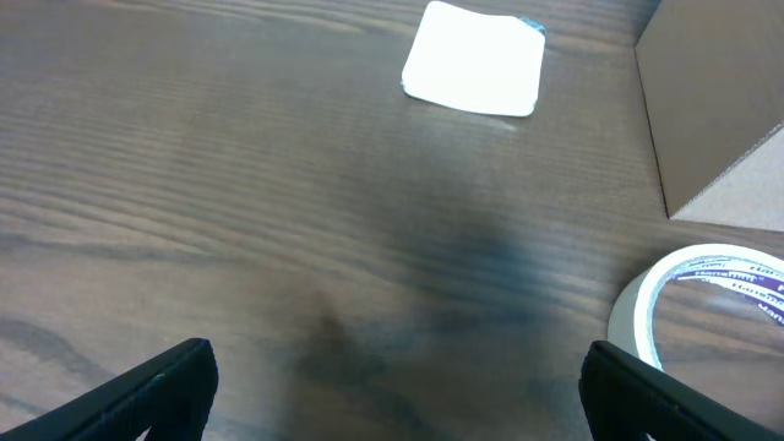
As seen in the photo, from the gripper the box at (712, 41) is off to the right.
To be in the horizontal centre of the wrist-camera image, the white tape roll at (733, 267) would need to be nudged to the left.
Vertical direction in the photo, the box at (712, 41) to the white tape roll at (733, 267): down.
